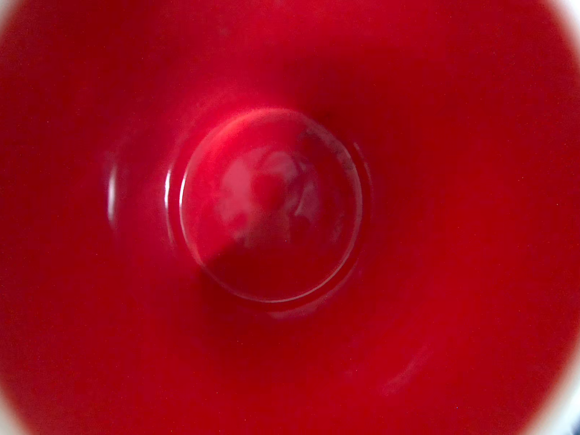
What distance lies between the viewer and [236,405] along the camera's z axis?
0.204ft

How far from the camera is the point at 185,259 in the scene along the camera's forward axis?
0.351 feet

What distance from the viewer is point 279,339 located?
0.101 m

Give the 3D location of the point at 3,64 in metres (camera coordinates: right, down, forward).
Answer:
(-0.055, -0.027, 0.042)

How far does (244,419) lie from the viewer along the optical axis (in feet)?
0.192

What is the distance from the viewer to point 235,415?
0.060m

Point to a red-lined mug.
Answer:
(270, 207)

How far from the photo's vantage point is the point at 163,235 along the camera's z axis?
9.9cm

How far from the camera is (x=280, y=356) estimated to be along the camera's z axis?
0.297 feet

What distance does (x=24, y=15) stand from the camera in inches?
1.67
